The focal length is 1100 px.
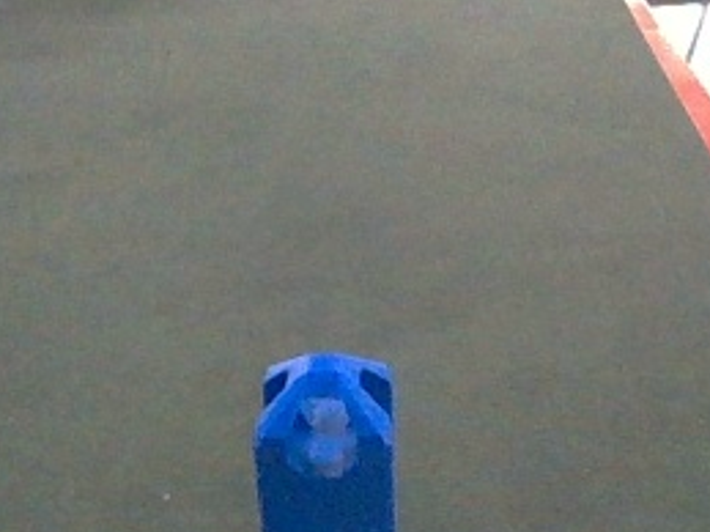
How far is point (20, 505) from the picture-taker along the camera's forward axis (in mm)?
454

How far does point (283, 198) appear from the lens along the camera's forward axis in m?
0.77

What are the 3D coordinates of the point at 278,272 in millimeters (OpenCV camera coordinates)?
(-45, 5, 658)

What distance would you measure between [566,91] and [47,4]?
636 mm

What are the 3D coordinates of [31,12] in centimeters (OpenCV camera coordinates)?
(-35.5, -27.8, 126.8)

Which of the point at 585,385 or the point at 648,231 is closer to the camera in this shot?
the point at 585,385

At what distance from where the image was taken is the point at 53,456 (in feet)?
1.60

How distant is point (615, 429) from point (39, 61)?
0.77 m

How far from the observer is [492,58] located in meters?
1.07

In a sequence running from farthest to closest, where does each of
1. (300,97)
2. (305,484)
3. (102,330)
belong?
(300,97), (102,330), (305,484)

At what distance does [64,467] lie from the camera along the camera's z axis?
1.570ft

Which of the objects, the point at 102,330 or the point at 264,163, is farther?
the point at 264,163

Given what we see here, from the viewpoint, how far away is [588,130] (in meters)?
0.89

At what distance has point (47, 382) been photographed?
54.7 centimetres

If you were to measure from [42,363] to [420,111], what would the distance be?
1.521 ft

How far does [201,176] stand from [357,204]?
12.7cm

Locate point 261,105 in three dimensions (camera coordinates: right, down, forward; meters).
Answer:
(-0.078, -0.134, 0.957)

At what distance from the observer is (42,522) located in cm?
44.4

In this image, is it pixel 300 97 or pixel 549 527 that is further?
pixel 300 97

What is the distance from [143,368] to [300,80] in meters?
0.52

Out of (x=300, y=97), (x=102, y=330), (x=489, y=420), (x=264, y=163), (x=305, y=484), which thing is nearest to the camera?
(x=305, y=484)

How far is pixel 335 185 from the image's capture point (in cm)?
78.8

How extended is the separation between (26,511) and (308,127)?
50.8 cm
